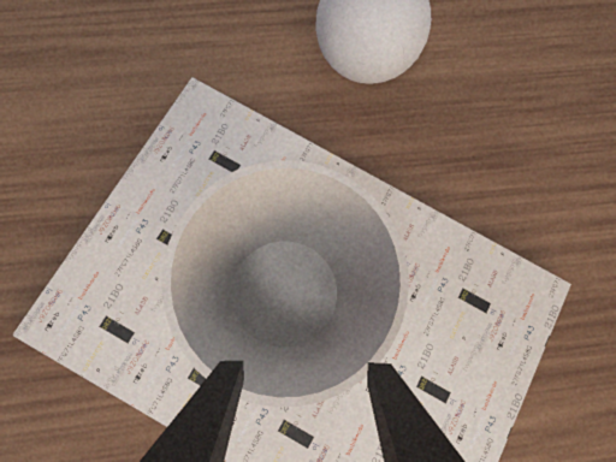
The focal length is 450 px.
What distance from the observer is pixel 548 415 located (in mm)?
240

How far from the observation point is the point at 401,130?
0.269 meters

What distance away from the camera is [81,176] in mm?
251

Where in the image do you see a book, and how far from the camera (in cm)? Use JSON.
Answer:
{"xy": [438, 349], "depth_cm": 23.4}

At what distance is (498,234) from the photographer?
0.259 metres

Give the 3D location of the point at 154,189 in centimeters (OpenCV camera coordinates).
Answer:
(-8.3, -2.3, 24.3)

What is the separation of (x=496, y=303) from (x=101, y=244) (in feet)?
0.698

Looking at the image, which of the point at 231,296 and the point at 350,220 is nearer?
the point at 350,220

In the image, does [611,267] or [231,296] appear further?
[611,267]

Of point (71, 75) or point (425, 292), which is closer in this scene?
point (425, 292)

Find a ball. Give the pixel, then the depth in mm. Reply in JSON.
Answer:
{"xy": [372, 36], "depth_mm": 222}

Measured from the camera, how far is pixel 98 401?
0.227 metres

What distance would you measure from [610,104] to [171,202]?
276 mm

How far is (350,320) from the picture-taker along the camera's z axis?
0.199m

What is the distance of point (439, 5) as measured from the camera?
290mm

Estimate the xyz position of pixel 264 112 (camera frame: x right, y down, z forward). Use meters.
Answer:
(-0.026, -0.071, 0.266)

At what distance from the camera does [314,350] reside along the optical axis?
0.205 meters

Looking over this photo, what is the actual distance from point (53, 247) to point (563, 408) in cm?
28.9

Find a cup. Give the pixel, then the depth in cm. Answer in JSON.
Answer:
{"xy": [285, 282], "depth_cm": 23.3}

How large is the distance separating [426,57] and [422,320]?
16.4 cm
